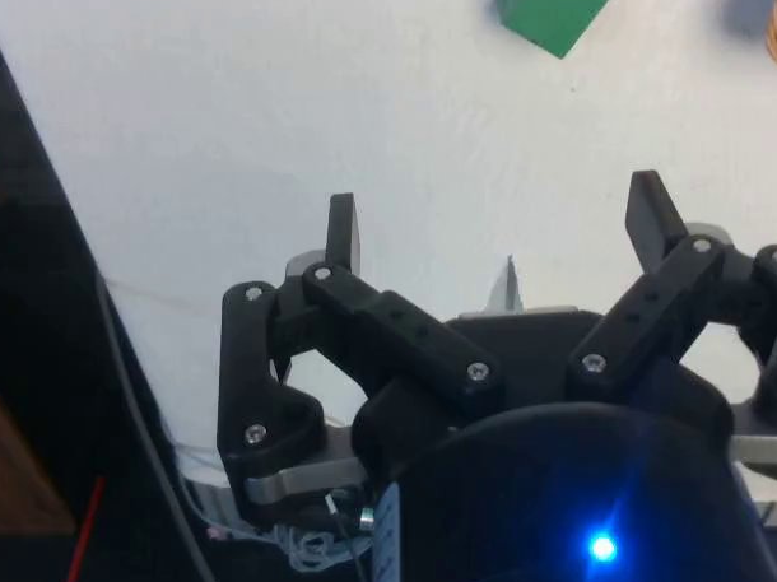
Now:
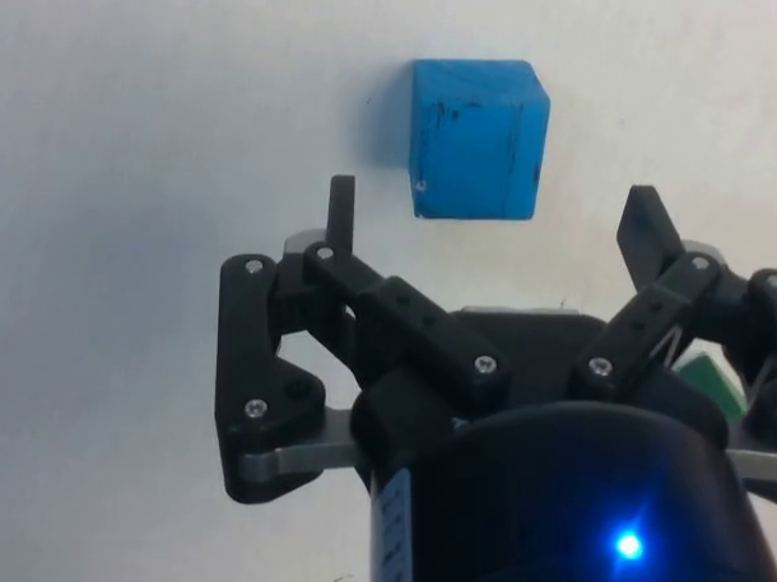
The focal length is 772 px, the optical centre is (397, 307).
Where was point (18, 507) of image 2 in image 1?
[101, 200]
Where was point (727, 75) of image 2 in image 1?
out of view
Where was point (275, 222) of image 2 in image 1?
out of view
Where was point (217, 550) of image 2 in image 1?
[245, 209]
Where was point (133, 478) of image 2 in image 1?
[163, 158]
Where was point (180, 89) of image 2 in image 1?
out of view
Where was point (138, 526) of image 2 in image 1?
[183, 199]
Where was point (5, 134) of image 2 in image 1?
out of view
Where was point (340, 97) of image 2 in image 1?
out of view
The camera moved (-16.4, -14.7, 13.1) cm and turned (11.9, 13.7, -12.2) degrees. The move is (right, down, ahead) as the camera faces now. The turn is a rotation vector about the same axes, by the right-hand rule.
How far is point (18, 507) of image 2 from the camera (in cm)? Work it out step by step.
In image 1: (101, 200)
Lens distortion: small
Without the rotation = (101, 200) rotated by (-11.9, -13.7, 12.2) degrees = (-112, 269)
Disparity in y = 269 - 507 = -238 px
Pixels from centre = 269 - 307 = -38 px
Depth = (focal length × move down - pixels from centre × move ahead) / disparity = (772 × (-14.7) - (-38) × 13.1) / (-238) = (-11348.4 - (-497.8)) / (-238) = -10850.6 / (-238) = 45.6 cm
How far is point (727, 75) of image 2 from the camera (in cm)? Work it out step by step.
In image 1: out of view, so can't triangulate
Depth by eye ≈ 33.7 cm
